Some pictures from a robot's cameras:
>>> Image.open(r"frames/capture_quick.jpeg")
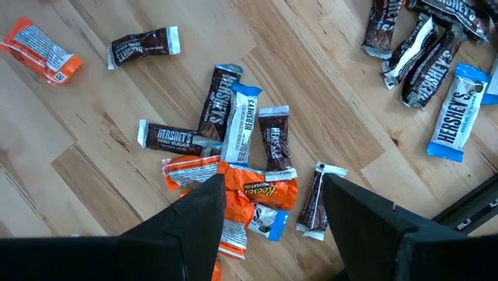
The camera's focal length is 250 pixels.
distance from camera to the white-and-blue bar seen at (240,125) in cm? 25cm
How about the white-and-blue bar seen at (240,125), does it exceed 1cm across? yes
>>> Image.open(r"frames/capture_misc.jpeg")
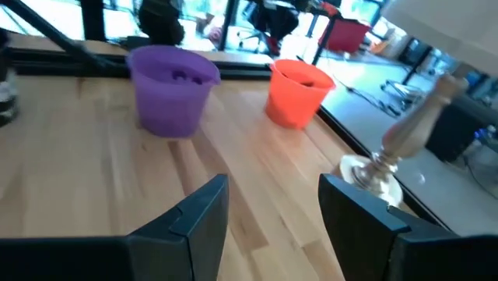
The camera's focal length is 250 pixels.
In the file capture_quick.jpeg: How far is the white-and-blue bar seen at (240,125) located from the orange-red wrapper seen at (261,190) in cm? 7cm
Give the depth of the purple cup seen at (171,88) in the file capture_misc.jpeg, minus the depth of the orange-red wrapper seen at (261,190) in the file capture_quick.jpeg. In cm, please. 13cm
